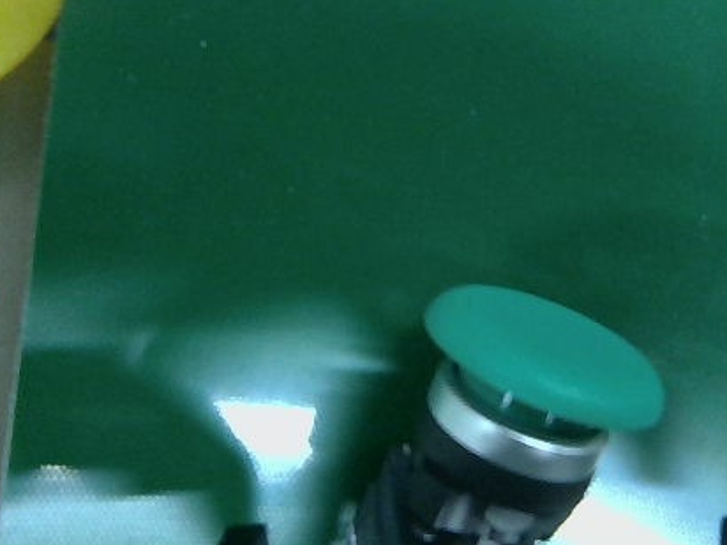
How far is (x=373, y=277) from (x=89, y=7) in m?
0.062

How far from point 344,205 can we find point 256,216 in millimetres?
15

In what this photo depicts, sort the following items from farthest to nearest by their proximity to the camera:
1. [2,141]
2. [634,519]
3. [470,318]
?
[2,141], [634,519], [470,318]

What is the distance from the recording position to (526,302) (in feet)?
0.454

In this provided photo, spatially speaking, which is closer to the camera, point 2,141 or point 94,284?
point 94,284

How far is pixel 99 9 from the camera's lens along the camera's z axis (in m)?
0.128

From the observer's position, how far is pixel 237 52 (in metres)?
0.131

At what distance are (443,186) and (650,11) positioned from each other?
0.046 m

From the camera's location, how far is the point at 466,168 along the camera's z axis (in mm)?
139

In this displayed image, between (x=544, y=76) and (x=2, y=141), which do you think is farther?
(x=2, y=141)

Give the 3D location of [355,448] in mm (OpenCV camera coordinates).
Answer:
(-1, 32, 150)

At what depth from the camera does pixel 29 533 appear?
148 millimetres

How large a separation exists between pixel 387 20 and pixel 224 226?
43mm

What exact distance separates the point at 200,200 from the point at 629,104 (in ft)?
0.244

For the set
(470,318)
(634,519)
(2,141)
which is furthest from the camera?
(2,141)

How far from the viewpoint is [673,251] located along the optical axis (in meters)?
0.145

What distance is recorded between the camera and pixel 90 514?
14.8 cm

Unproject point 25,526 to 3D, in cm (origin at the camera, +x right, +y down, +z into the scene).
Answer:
(-5.8, 4.4, 14.8)

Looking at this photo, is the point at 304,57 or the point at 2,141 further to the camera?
the point at 2,141

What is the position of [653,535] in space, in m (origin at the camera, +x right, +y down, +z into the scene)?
(0.057, 0.052, 0.159)

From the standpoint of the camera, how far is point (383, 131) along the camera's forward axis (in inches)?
5.36

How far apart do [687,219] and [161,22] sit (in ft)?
0.313

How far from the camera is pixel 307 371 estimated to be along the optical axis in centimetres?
14.5
